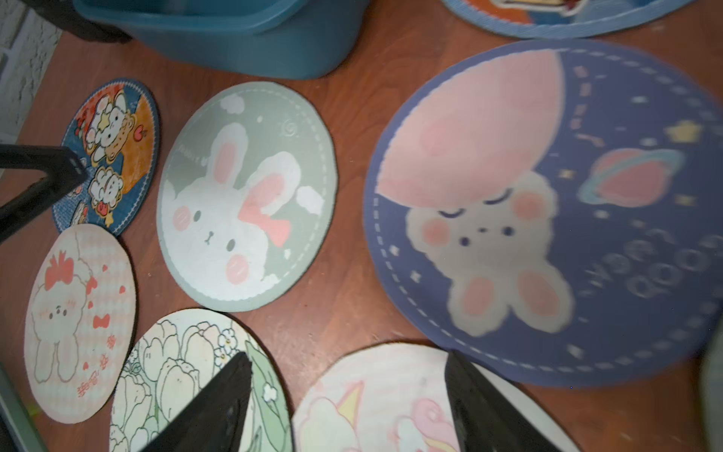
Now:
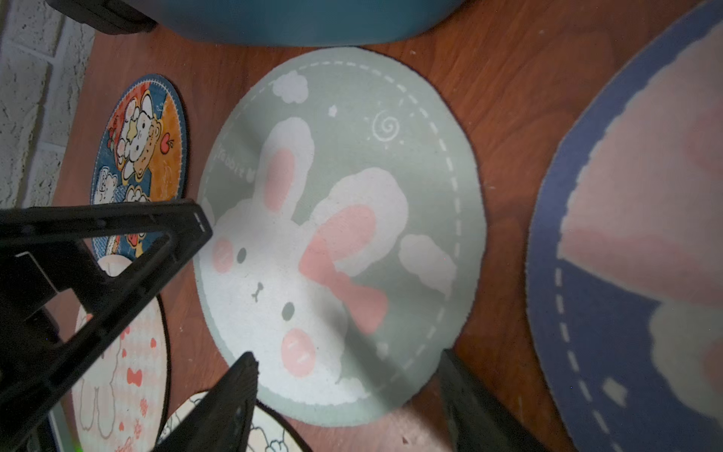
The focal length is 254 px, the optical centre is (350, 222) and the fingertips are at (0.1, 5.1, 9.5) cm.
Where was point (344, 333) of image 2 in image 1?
[266, 249]
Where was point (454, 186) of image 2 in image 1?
[322, 159]
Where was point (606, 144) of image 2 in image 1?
[395, 139]
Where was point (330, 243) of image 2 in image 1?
[258, 198]
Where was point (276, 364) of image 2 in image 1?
[222, 280]
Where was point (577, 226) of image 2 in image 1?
[383, 177]
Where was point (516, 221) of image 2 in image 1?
[361, 177]
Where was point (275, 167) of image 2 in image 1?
[222, 155]
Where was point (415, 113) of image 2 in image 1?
[304, 121]
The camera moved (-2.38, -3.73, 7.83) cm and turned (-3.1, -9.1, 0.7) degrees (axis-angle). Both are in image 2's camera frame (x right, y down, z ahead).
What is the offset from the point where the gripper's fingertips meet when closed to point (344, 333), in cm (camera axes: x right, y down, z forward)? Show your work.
In image 1: (266, 249)
Lens distortion: small
With the camera's turn undone = (266, 249) rotated by (3.1, 9.1, -0.7) degrees = (309, 235)
Shift in y = 235 − 333 = -98 px
Pixels from centre = 235 − 222 = 13 px
Depth = (focal length × move down − pixels from centre × move ahead) / shift = (254 × (-3.73) − 13 × 7.83) / (-98) = (-947.42 − 101.79) / (-98) = -1049.21 / (-98) = 10.7 cm
Right of the camera ≈ -0.3 cm
Down from the camera ≈ 4.4 cm
From the fingertips = (right, down, depth) − fingertips = (-0.3, 4.4, 10.7) − (0.1, 5.1, 9.5) = (-0.4, -0.7, 1.2) cm
Would the fingertips close on that exact spot? maybe
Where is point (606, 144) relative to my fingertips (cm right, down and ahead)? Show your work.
In image 1: (395, 139)
Lens distortion: small
With the camera's turn undone = (395, 139) rotated by (3.1, 9.1, -0.7) degrees = (438, 119)
Shift in x = 438 − 606 = -168 px
Pixels from centre = 438 − 350 = 88 px
Depth = (focal length × move right − pixels from centre × move ahead) / shift = (254 × (-2.38) − 88 × 7.83) / (-168) = (-604.52 − 689.04) / (-168) = -1293.56 / (-168) = 7.7 cm
Right of the camera ≈ 7.8 cm
Down from the camera ≈ -2.2 cm
From the fingertips = (right, down, depth) − fingertips = (7.8, -2.2, 7.7) − (0.1, 5.1, 9.5) = (7.7, -7.3, -1.8) cm
Would the fingertips close on that exact spot? no
